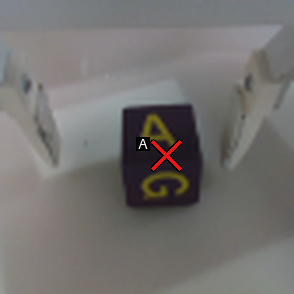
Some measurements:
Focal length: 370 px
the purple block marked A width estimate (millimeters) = 31
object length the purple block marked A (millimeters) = 45
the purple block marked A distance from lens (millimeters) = 154
